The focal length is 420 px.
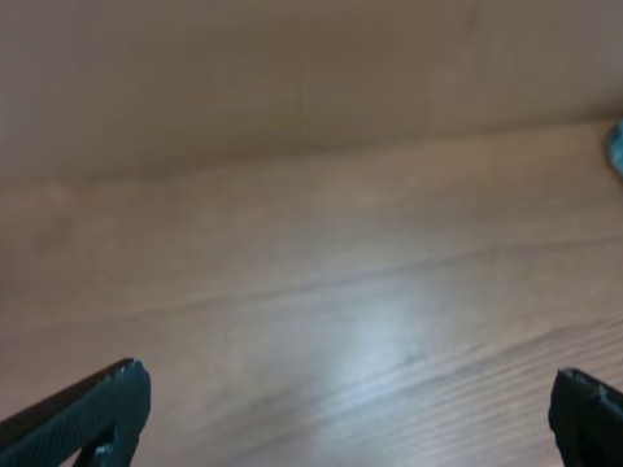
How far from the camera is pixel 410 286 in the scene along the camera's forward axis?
44.3 centimetres

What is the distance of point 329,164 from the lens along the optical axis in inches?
19.95

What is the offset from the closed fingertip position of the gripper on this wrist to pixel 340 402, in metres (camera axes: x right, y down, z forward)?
(0.020, 0.126, 0.303)

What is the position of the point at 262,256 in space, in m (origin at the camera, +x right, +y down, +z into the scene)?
(-0.051, 0.024, 0.460)

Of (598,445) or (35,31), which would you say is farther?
(35,31)

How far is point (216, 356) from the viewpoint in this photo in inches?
16.46

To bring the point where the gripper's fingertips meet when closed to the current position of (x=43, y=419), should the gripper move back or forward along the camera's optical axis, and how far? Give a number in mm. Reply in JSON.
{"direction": "back", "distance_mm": 26}

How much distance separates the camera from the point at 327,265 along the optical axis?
45.4 cm

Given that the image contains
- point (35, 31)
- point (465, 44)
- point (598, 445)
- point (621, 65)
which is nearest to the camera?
point (598, 445)

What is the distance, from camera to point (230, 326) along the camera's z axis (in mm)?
430

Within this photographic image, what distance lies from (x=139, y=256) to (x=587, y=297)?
485 mm

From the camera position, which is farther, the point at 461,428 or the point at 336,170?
the point at 336,170

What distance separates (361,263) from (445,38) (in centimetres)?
23.4

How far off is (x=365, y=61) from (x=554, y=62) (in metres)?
0.208

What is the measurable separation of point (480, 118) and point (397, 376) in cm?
31.8

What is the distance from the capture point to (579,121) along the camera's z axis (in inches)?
20.90

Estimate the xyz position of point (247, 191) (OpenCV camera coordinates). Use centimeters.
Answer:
(-7.2, -4.8, 49.3)

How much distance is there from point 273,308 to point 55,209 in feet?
0.871

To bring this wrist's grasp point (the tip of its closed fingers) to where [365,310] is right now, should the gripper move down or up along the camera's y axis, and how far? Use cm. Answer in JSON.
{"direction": "down", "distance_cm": 4.6}

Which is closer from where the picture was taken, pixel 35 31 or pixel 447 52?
pixel 35 31

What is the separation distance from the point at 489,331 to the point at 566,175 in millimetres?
232

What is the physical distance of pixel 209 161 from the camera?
499 mm

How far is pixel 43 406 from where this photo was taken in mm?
73

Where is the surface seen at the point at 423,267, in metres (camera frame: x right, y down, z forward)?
(0.123, 0.038, 0.451)

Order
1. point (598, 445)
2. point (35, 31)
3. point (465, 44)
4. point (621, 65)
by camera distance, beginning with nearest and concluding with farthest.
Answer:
point (598, 445) < point (35, 31) < point (465, 44) < point (621, 65)

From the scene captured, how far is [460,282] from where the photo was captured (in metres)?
0.443

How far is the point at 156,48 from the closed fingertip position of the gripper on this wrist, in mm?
325
